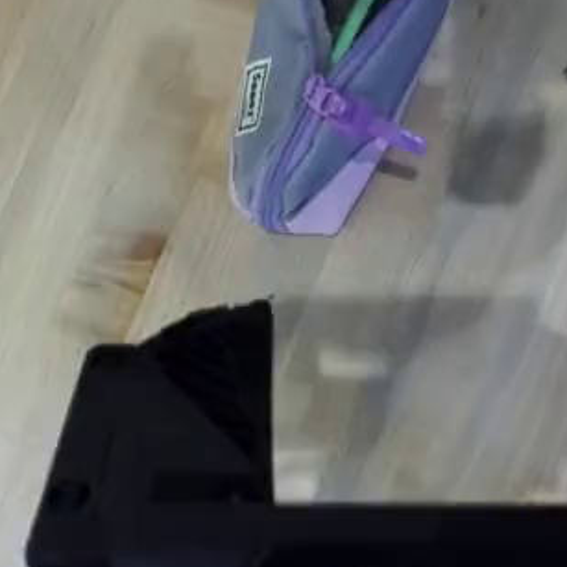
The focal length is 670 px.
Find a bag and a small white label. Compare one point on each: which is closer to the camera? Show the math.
Bag: pixel (318, 130), depth ≈ 31.2 cm
Small white label: pixel (255, 78), depth ≈ 35.4 cm
Comparison: 31.2 < 35.4
Closer: bag
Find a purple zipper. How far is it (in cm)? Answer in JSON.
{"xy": [359, 56], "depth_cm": 30.1}
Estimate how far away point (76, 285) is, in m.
0.406
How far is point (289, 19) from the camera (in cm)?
33.9
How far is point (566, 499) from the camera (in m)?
0.359
